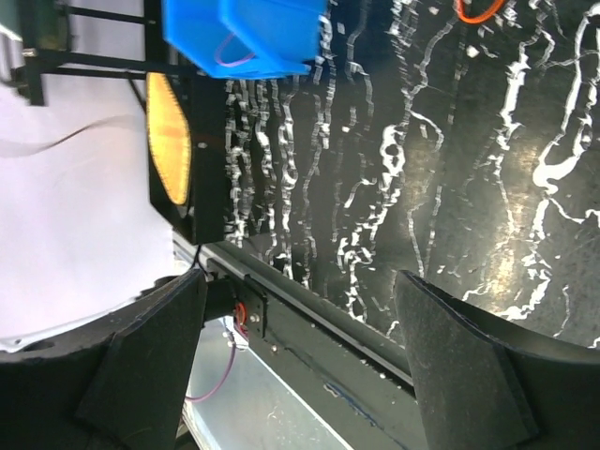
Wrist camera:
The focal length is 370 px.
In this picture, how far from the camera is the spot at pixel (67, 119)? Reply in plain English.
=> Seen from the camera, the spot at pixel (67, 119) lies at a depth of 0.664 m.
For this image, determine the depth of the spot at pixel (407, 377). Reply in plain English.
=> In camera coordinates, the spot at pixel (407, 377) has a depth of 0.355 m.
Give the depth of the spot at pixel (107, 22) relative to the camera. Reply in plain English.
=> The spot at pixel (107, 22) appears at a camera distance of 0.645 m.
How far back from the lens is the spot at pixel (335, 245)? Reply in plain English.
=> The camera sees the spot at pixel (335, 245) at a depth of 0.406 m.
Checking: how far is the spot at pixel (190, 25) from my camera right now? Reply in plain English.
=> As far as I can tell, the spot at pixel (190, 25) is 0.415 m from the camera.
